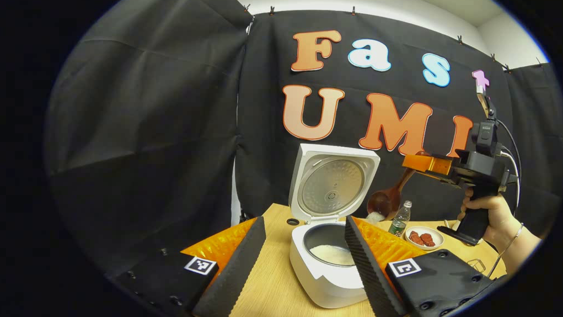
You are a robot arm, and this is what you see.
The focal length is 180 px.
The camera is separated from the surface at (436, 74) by 56.0 cm.
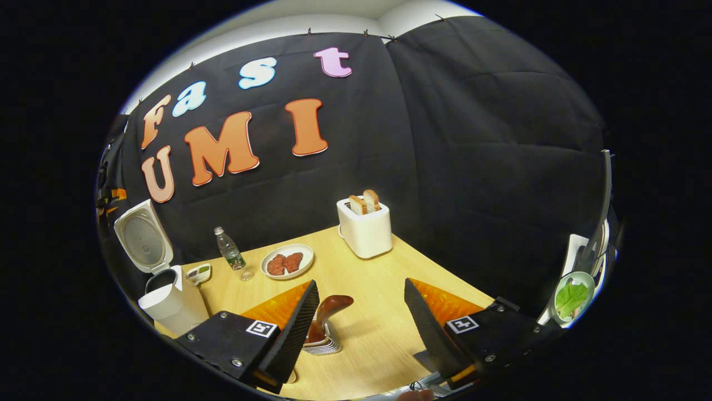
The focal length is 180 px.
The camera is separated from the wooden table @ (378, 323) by 29.6 cm.
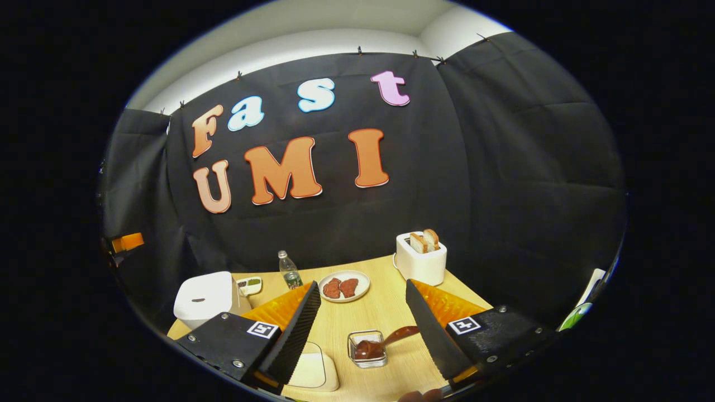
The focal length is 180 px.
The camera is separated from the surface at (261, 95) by 67.9 cm.
